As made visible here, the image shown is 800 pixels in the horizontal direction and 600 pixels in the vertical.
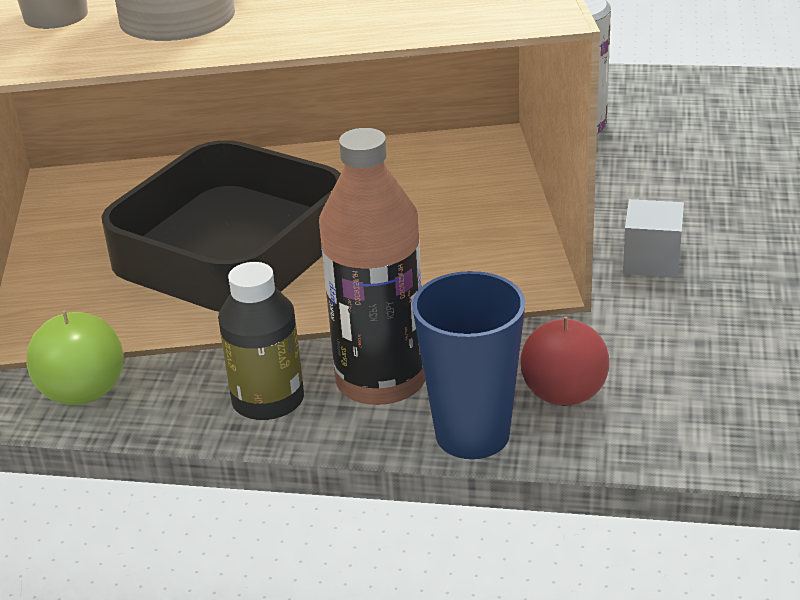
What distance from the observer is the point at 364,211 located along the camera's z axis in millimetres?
899

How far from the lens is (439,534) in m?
1.910

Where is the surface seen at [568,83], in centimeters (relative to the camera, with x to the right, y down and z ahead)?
(12.5, -16.1, 102.9)

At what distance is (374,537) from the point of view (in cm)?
191.2

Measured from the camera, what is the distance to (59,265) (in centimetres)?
114.1

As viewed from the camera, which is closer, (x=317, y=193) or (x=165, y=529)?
(x=317, y=193)

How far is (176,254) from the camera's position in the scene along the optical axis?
1.064m

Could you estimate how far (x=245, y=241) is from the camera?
1150 mm

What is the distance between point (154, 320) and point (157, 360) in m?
0.045

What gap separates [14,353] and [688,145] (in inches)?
24.40

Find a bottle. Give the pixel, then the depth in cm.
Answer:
(260, 345), 93.6 cm

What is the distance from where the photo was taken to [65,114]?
49.24 inches

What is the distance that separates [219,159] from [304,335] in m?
0.239

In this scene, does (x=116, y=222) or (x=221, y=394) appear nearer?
(x=221, y=394)

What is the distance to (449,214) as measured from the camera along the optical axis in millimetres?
1174

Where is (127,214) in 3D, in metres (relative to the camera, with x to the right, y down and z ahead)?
(-0.224, -0.070, 1.141)

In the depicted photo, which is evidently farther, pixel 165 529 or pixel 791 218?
pixel 165 529

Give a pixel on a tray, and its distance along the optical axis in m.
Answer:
[218,220], 1.180 m

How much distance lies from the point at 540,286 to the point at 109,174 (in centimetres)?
42.9
